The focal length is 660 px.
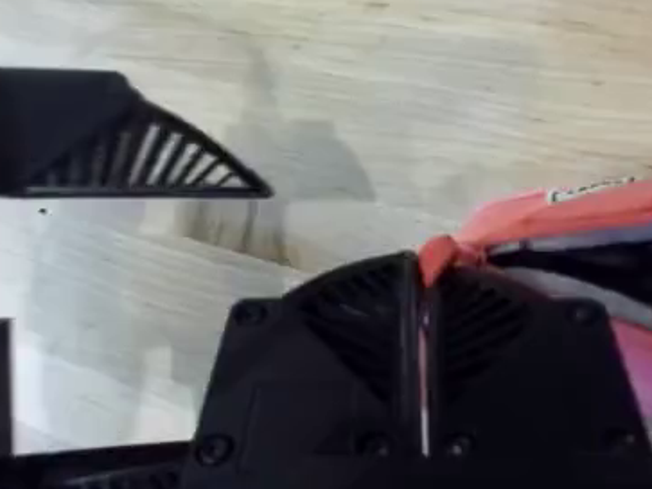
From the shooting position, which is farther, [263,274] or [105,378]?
[105,378]

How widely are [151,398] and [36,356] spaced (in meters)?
0.086

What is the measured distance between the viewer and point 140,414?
394 millimetres

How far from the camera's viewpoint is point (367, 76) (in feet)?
1.118

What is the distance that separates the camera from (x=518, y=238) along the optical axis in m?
0.218

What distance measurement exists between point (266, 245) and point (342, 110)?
8.3cm

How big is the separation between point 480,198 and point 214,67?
0.172m

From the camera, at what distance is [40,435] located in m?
0.424

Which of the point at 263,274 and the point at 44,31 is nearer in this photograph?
the point at 263,274

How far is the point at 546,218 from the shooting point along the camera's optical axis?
21.4cm

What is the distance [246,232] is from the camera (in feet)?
1.210

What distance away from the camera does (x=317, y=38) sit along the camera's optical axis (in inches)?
13.91

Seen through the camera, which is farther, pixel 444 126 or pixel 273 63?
pixel 273 63

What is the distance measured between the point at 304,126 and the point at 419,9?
0.086 meters

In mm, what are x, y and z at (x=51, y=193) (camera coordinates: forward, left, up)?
(228, 89, 17)

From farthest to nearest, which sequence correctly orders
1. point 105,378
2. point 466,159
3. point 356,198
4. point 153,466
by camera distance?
point 105,378
point 356,198
point 466,159
point 153,466

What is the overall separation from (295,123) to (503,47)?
0.385 ft

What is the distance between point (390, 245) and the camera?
0.334 metres

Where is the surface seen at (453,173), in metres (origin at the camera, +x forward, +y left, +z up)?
(0.320, -0.063, 0.035)

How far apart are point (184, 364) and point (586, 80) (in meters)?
0.262

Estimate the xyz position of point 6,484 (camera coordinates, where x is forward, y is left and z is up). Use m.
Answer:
(0.231, 0.102, -0.077)

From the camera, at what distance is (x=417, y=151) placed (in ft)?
1.078

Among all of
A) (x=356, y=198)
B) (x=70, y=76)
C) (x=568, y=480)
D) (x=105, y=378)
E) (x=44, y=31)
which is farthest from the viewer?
(x=44, y=31)
